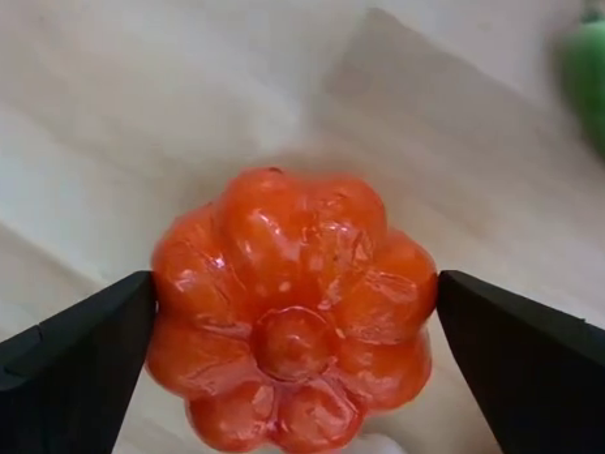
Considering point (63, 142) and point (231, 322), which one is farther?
point (63, 142)

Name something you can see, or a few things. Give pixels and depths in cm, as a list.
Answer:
- orange pumpkin [292, 313]: 9.6 cm

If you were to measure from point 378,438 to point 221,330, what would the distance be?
0.348ft

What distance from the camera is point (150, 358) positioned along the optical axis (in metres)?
0.10

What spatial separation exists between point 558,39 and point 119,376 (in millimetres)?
150

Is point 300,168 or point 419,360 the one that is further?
point 300,168

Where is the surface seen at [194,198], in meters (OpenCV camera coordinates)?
(-0.039, -0.010, 0.150)

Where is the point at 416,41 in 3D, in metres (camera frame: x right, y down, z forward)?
(0.035, -0.057, 0.133)

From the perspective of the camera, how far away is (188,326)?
0.10m

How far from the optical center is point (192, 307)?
0.10m

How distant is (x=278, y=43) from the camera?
0.14 m

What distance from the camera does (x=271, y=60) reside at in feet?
0.45

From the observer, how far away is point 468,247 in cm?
14.9

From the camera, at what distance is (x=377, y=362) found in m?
0.10

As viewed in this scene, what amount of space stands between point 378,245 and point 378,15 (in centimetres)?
7.6

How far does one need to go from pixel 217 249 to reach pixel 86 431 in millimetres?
45

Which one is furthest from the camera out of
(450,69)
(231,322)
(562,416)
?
(450,69)

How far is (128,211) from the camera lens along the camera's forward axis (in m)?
0.15
